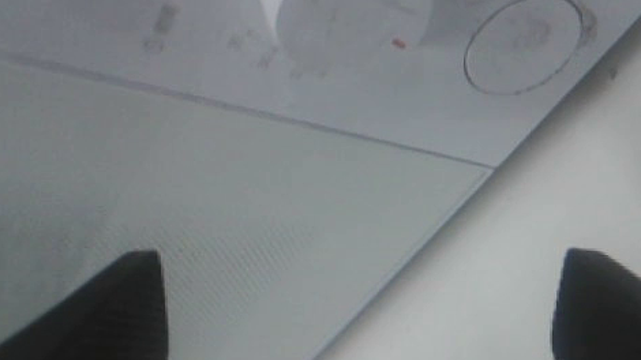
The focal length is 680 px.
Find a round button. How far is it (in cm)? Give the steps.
Position in the image: (528, 40)
Edges: (474, 86), (572, 5)
Span in pixels = sqrt((572 - 474)^2 + (86 - 5)^2) = 127 px
Real span ≈ 3.5 cm
Depth = focal length * real span / span in pixels = 680 * 3.5 / 127 = 18.7 cm
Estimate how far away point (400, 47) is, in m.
0.157
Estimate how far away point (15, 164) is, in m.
0.176
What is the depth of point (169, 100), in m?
0.173
